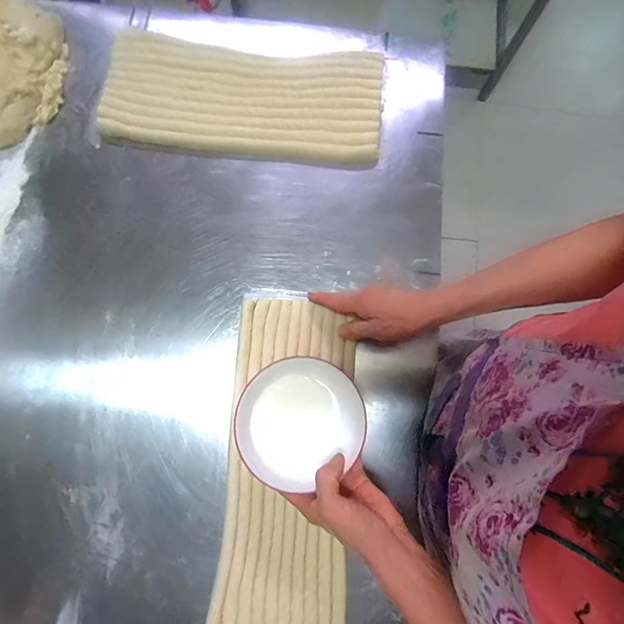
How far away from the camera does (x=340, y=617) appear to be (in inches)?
18.28

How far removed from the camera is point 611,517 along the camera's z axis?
0.186m

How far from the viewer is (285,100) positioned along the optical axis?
59.4 centimetres

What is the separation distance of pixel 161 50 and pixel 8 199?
0.331 metres

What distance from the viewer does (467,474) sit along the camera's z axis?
258 mm

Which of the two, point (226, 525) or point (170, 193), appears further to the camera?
point (170, 193)

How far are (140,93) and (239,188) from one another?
0.725ft

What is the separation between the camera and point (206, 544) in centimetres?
48.8

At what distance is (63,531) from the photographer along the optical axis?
490mm

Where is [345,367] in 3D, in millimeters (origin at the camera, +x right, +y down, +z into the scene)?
(46, 76, 521)

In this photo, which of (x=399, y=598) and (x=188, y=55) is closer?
(x=399, y=598)

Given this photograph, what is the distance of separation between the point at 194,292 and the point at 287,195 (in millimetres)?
202

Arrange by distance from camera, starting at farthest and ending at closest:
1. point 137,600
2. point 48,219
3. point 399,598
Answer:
point 48,219 → point 137,600 → point 399,598

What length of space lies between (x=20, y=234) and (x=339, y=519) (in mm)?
591

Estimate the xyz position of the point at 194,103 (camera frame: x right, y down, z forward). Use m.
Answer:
(-0.185, -0.327, 0.598)

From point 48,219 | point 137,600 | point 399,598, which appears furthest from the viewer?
point 48,219

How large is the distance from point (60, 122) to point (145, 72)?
15.7 centimetres

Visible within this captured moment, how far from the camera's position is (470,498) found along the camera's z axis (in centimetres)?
24.5

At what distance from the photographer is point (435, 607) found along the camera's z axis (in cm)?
32.3

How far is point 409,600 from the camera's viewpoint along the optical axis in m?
0.325

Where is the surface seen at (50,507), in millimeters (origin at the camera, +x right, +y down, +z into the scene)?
(-339, 254, 494)

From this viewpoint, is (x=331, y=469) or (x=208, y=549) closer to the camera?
(x=331, y=469)

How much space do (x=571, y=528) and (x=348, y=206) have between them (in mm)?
473
